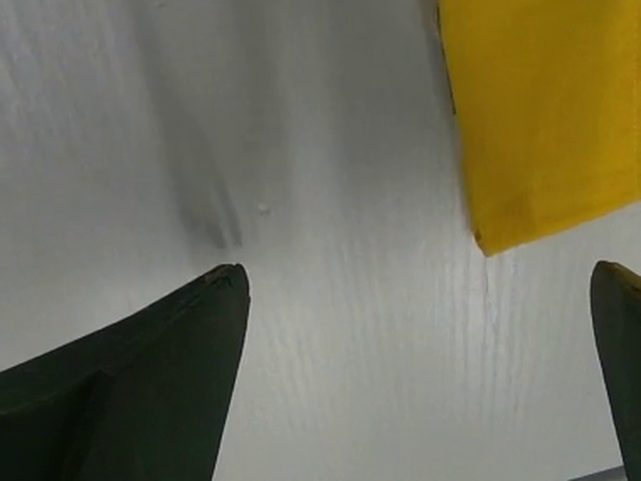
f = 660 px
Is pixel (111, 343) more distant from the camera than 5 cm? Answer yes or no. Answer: yes
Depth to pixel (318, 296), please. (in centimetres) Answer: 17.2 cm
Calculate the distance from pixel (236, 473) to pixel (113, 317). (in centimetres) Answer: 7.9 cm
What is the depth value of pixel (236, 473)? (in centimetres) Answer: 21.8 cm
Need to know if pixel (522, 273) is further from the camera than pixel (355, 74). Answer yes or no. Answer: yes
